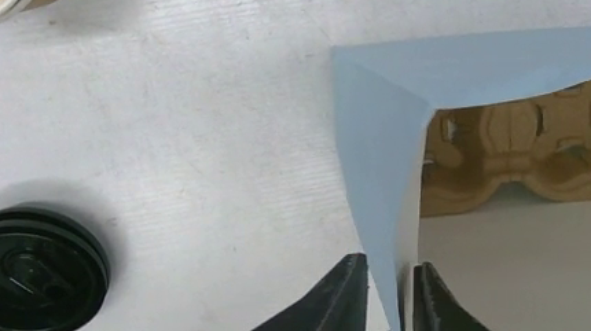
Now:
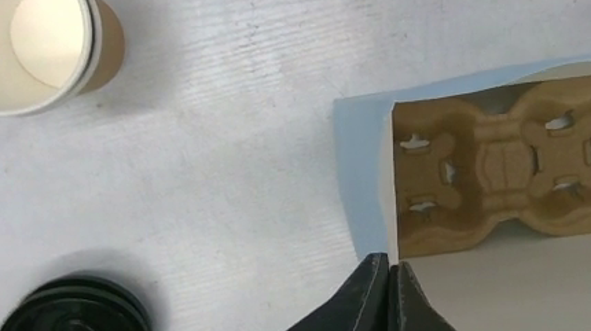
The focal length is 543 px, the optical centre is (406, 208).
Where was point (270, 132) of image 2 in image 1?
[242, 67]
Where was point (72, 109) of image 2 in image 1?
[20, 24]
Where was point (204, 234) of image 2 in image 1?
[167, 171]
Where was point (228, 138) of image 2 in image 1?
[196, 69]
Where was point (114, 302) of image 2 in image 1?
[68, 239]
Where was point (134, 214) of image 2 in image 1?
[90, 146]
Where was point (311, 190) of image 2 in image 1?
[284, 132]
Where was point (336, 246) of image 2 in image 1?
[307, 193]
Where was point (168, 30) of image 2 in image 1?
out of view
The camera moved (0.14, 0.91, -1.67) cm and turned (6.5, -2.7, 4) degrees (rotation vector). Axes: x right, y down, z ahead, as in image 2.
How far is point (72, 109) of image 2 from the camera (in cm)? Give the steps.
Match in image 1: (20, 24)
Lens distortion: too large to triangulate
Estimated depth ≈ 35.9 cm
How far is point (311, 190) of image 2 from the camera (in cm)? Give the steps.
Match in image 1: (284, 132)
Lens distortion: small
Corrected for the turn = (284, 132) rotated by (-6.5, 2.7, -4) degrees = (309, 202)
Parallax in y = 202 − 190 = 12 px
Pixels from centre = 202 − 208 = -6 px
Depth = (focal length × move down − pixels from centre × move ahead) ÷ parallax = (543 × 0.91 − (-6) × (-1.67)) ÷ 12 = (494.13 − 10.02) ÷ 12 = 484.11 ÷ 12 = 40.3 cm
